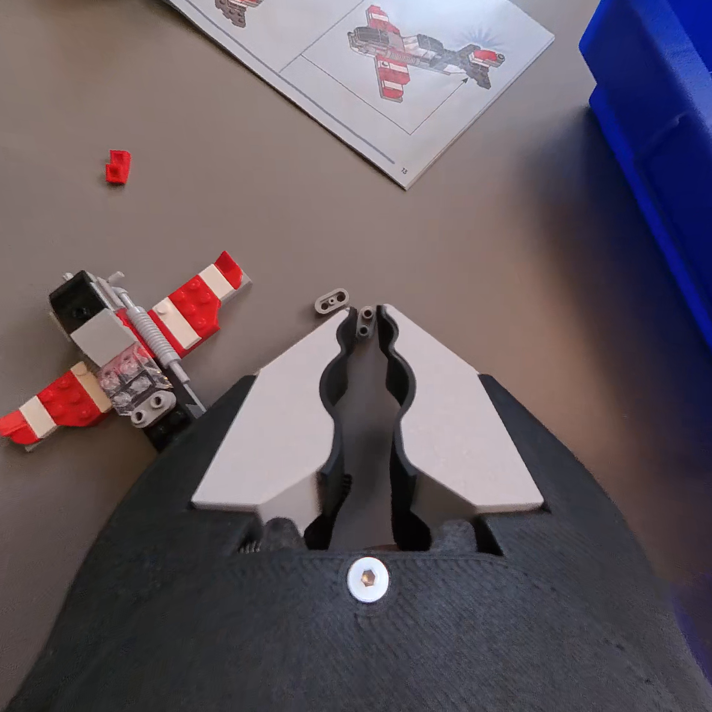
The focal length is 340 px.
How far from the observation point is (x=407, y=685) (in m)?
0.043

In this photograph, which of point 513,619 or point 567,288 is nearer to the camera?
point 513,619

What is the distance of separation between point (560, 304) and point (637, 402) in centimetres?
5.2

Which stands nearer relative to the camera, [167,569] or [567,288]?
[167,569]

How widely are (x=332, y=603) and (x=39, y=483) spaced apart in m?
0.161

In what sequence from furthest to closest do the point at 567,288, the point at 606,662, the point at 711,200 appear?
the point at 567,288 > the point at 711,200 > the point at 606,662

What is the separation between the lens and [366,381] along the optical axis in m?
0.151

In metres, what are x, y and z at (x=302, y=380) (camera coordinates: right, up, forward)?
(-0.014, -0.006, 0.095)

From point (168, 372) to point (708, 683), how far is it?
0.236 m

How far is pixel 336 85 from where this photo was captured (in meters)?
0.176

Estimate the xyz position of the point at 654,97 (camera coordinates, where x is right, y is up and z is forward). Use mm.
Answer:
(113, 98, 121)

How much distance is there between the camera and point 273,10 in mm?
185

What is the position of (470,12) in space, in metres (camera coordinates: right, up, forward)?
(0.064, 0.192, 0.181)

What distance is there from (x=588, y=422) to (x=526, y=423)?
86mm

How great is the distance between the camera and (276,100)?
0.178m

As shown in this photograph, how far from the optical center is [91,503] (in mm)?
146

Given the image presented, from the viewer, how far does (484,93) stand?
172 millimetres

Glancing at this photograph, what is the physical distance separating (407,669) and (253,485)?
39mm

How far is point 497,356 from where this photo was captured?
15.0 centimetres

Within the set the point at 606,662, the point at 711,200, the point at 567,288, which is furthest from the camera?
the point at 567,288

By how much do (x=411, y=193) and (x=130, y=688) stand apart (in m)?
0.179

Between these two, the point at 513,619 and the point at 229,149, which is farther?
the point at 229,149

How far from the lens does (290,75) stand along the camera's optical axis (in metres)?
0.178
